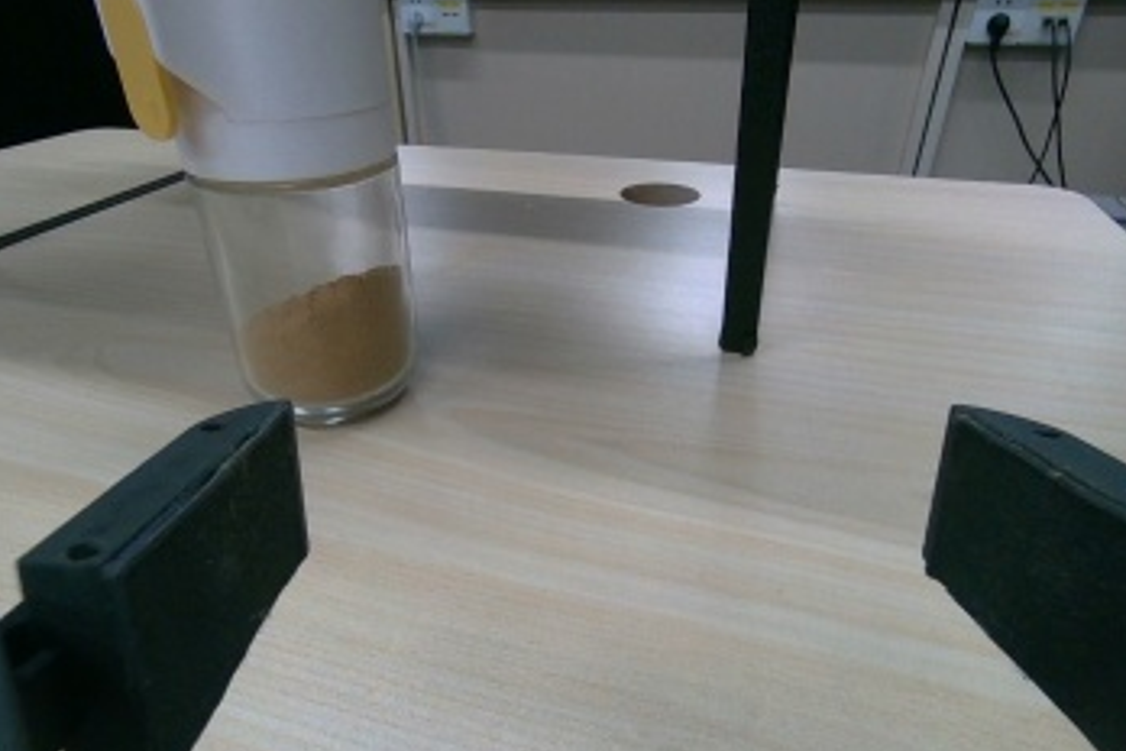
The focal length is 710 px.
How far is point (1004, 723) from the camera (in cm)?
16.0
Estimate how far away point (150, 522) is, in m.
0.06
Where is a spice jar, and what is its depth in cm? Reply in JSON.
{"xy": [305, 237], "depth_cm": 22.7}
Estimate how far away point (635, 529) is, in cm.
21.5
